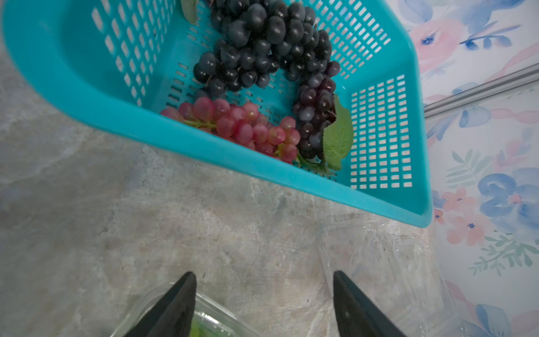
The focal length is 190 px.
Operator: what's the forward distance to the teal basket @ (107, 56) from the fingertips along the tool axis
Tell me briefly.
Robot: 55 mm forward.
Operator: How much further along its pointing direction must the tool tip go to reach the level of the green leaf @ (337, 139)? Tell me briefly.
Robot: 143 mm.
Operator: How far should you strafe to line up with the green leaf @ (337, 139)? Tell me briefly.
Robot: Something like 82 mm right.
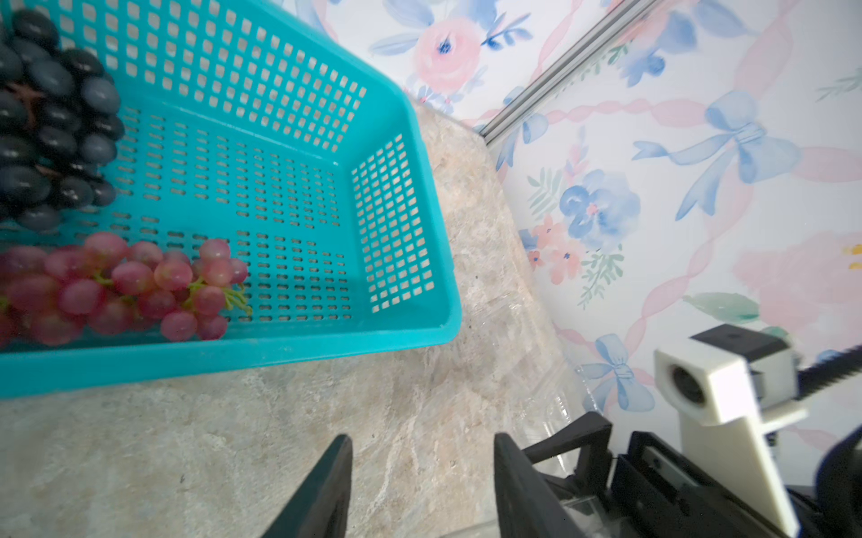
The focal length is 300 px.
Operator: what's the forward distance to the teal basket @ (274, 155) from the fingertips along the tool axis
Tell me briefly.
Robot: 266 mm forward.
Operator: How far should you strafe to line up with the teal basket @ (274, 155)? Tell me briefly.
Robot: Something like 155 mm left.
